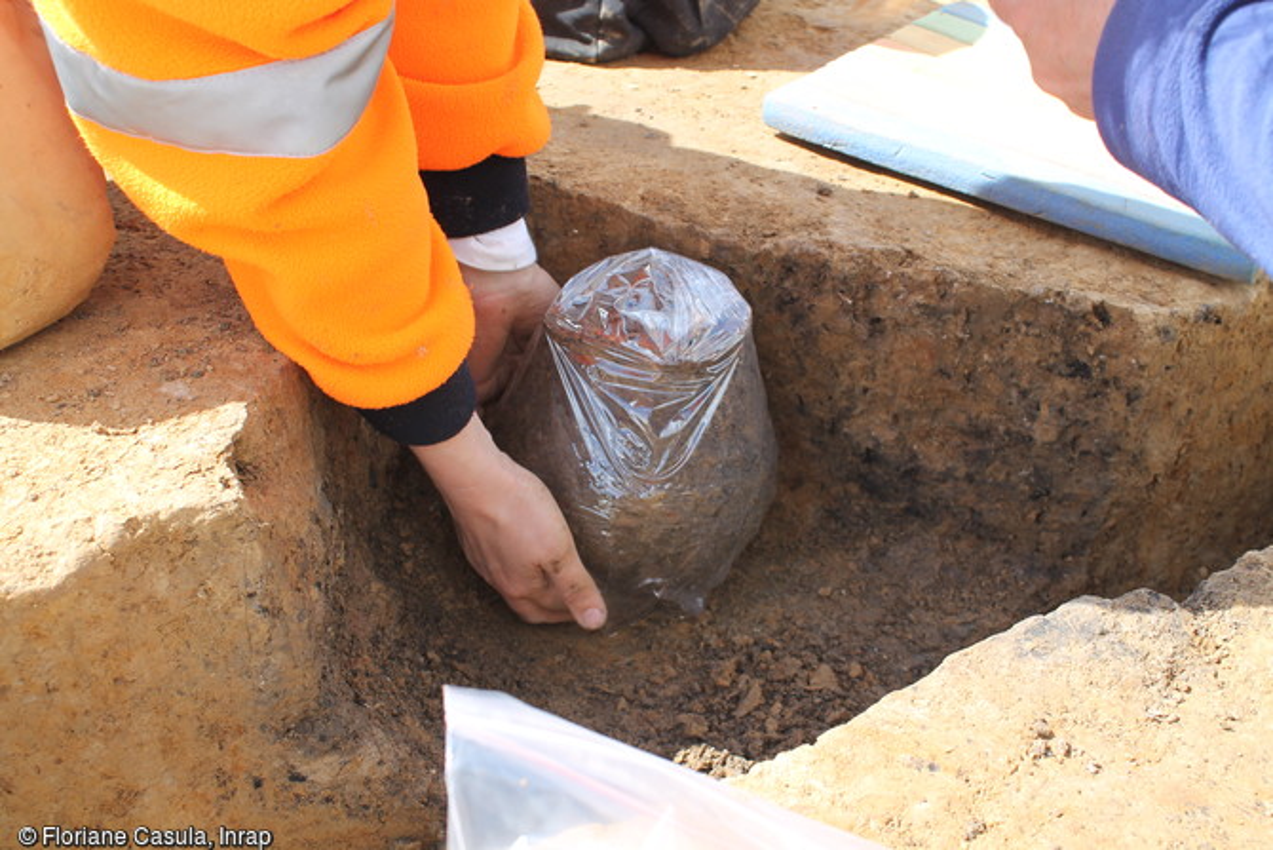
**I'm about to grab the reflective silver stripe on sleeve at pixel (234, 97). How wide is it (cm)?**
4.7 cm.

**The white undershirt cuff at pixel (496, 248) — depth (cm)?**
138.2 cm.

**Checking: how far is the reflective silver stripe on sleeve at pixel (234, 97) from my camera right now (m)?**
1.051 m.

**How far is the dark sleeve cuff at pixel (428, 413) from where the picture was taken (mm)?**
1187 mm.

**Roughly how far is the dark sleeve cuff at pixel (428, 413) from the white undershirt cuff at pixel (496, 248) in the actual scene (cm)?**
23.2 cm.

